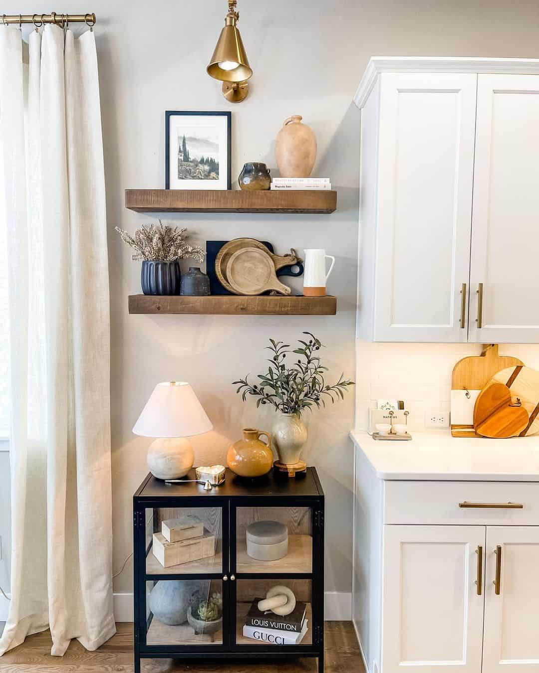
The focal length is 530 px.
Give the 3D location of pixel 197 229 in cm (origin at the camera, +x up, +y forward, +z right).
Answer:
(47, 232, -32)

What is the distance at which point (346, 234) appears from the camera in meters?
2.32

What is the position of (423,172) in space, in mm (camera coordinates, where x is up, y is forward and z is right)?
(610, 1960, 575)

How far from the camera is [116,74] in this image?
2.26m

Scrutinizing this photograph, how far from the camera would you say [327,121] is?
7.52 feet

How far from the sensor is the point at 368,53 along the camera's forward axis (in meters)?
2.26

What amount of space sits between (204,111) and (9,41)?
836mm

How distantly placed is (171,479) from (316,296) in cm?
95

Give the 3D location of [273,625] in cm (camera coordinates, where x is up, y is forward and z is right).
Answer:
(-111, 201, 2)

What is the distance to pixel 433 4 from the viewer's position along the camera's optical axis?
7.39 ft

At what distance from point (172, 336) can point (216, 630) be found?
47.3 inches

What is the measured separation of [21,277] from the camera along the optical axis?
2.23 metres

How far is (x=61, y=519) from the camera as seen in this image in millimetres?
2217

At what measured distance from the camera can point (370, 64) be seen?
1945 millimetres

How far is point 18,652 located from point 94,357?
129 centimetres

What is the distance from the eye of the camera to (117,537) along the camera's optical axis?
94.8 inches

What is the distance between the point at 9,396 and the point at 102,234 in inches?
32.1

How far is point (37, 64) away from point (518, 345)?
238 cm
